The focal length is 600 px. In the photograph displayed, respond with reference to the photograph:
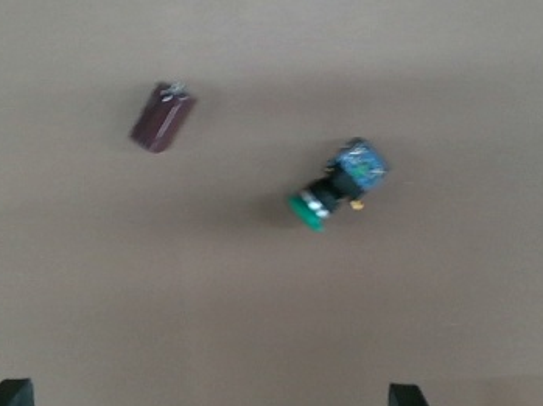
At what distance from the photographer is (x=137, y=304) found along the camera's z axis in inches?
21.11

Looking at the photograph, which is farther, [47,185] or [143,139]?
[47,185]

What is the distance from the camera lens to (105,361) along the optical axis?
0.552 m

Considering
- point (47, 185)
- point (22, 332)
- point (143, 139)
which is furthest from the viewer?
point (22, 332)

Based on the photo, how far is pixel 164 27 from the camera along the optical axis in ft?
1.550

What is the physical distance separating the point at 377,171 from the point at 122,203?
21.5cm

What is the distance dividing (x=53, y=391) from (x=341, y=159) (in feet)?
1.124

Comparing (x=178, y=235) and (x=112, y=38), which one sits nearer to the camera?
(x=112, y=38)

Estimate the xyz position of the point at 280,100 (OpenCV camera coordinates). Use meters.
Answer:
(0.007, -0.084, 0.487)

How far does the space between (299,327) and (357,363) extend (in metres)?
0.062

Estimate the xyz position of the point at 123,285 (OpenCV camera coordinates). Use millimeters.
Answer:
(-131, 72, 532)

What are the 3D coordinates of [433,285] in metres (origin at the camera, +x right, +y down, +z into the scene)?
(0.139, 0.071, 0.528)

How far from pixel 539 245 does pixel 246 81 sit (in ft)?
0.928

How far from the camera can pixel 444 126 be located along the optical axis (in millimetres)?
491

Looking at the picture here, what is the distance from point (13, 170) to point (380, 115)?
1.023ft

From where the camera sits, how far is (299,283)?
1.735ft

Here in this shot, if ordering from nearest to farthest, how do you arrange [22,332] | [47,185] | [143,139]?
[143,139], [47,185], [22,332]

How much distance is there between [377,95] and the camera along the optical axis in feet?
1.591

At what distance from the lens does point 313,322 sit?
53.8cm

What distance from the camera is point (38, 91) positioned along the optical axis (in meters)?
0.487

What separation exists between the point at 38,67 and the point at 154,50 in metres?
0.098

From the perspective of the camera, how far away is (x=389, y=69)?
1.572 feet
